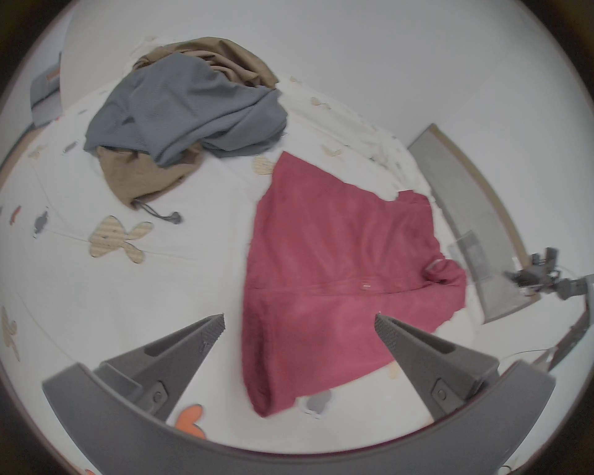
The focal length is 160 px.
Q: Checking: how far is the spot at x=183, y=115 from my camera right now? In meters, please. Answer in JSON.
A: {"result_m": 0.147}
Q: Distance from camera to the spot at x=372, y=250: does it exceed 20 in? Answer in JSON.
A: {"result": false}
